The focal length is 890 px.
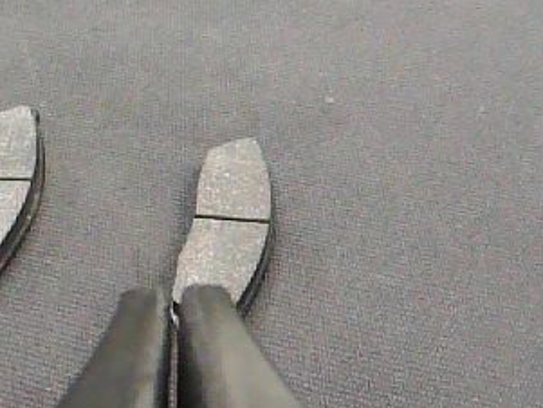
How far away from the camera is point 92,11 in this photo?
0.49m

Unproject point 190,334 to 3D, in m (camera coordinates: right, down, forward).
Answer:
(-0.010, 0.016, 0.110)

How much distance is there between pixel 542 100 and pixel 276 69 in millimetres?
129

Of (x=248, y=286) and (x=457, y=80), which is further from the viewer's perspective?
(x=457, y=80)

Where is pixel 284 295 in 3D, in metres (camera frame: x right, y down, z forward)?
(0.005, 0.037, 0.373)

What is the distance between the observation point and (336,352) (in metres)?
0.36

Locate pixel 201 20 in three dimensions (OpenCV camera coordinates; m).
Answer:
(-0.038, -0.102, 0.489)

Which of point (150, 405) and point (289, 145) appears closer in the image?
point (150, 405)

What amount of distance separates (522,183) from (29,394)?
23.1 cm

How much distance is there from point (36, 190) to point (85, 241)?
35 millimetres

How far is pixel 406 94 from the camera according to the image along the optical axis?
1.482 ft

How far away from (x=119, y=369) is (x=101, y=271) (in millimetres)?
285

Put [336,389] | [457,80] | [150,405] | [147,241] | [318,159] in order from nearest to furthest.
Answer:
[150,405] → [336,389] → [147,241] → [318,159] → [457,80]

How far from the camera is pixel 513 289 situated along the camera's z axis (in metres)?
0.38

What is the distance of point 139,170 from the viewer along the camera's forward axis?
1.364ft

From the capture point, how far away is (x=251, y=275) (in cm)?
36.2

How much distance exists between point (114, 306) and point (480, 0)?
10.69 inches

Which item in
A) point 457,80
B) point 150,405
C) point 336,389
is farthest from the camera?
point 457,80

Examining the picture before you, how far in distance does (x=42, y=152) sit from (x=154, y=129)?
0.06 metres

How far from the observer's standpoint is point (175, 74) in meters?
0.46

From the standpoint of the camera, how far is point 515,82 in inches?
18.07

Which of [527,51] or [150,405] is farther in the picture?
[527,51]

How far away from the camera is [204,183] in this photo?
15.53 inches
